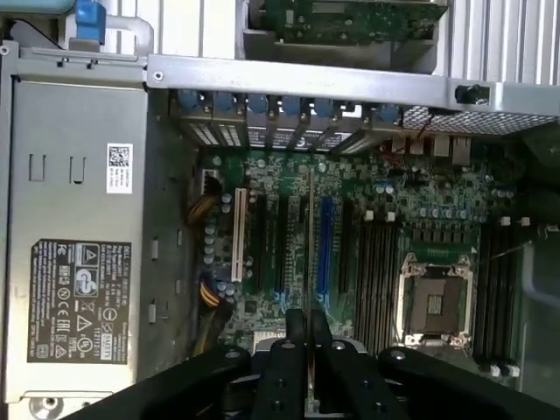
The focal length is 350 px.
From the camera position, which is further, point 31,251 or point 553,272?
point 553,272

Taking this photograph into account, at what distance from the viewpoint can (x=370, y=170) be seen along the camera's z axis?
335 millimetres

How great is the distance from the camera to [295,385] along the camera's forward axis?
0.084m

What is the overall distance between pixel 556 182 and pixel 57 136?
1.279 ft

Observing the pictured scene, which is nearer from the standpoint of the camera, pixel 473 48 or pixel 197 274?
pixel 197 274

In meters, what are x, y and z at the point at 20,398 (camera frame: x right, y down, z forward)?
(-0.134, 0.096, 0.176)

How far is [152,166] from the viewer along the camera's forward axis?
7.48 inches

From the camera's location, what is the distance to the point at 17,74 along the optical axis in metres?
0.169

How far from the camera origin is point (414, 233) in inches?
13.07

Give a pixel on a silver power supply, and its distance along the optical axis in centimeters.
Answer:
[74, 236], 17.5 centimeters

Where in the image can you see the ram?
(311,232)

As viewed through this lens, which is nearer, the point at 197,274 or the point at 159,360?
the point at 159,360

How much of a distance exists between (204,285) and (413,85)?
221 mm

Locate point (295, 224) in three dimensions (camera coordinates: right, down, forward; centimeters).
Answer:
(1.5, 1.0, 33.2)

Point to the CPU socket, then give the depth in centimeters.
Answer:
(435, 302), 34.1 centimeters

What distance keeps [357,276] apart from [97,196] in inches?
9.57

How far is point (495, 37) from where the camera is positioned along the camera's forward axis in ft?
1.187

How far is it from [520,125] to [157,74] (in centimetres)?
25.5

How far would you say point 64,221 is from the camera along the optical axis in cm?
17.5

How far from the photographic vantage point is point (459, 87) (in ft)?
0.603
